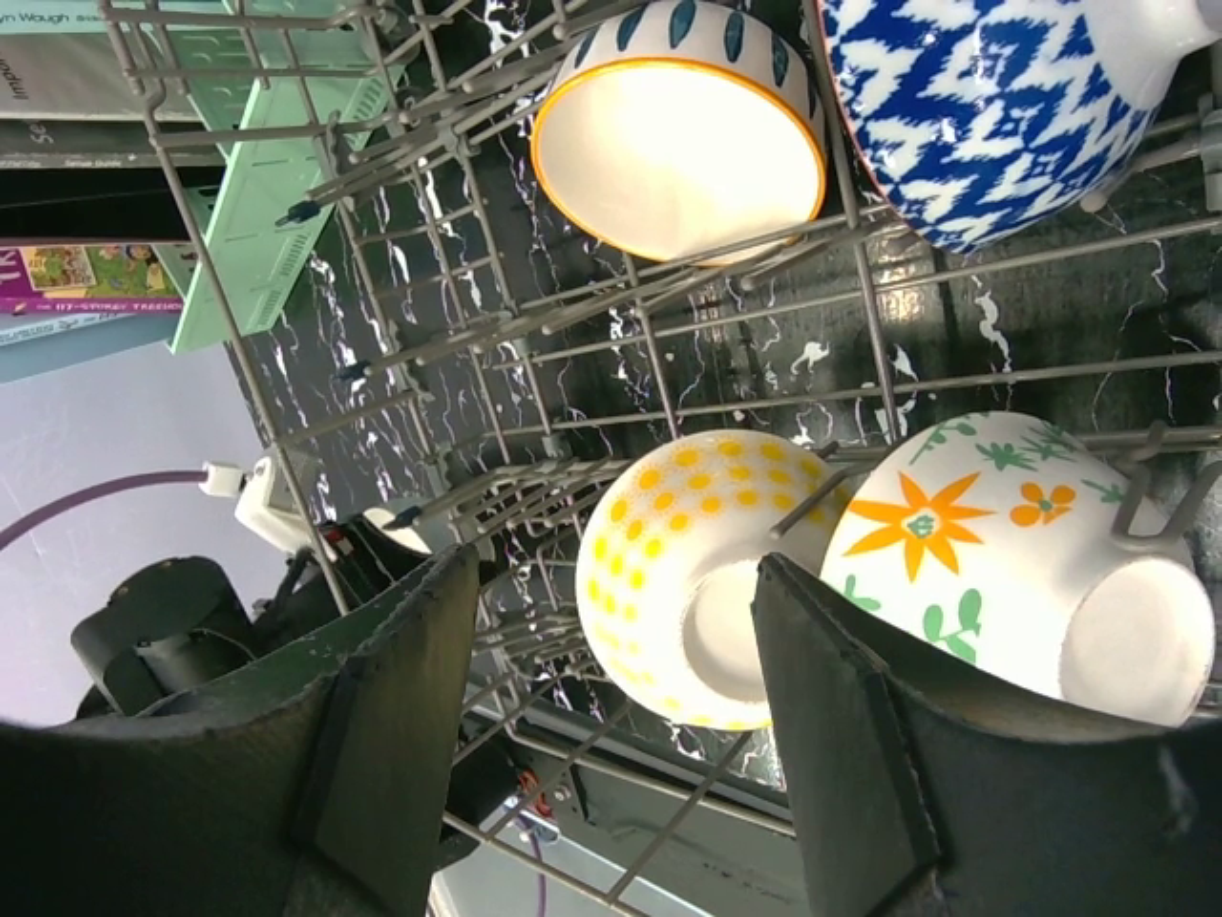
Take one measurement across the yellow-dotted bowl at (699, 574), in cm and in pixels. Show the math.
Real span: about 11.1 cm
Opposite edges: (648, 710), (747, 431)
Span in pixels = sqrt((747 - 648)^2 + (710 - 431)^2) = 296 px
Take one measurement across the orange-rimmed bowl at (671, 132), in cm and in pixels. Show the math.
Real span: about 10.9 cm
Opposite edges: (532, 168), (815, 88)
Span in pixels = sqrt((815 - 532)^2 + (168 - 88)^2) = 294 px
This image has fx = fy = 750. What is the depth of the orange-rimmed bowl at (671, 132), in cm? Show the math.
Depth = focal length * real span / span in pixels = 750 * 10.9 / 294 = 27.8 cm
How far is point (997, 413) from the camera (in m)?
0.231
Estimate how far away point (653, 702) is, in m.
0.276
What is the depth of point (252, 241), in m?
0.522
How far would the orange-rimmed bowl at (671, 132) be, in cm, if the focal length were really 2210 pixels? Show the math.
Depth = focal length * real span / span in pixels = 2210 * 10.9 / 294 = 81.9 cm
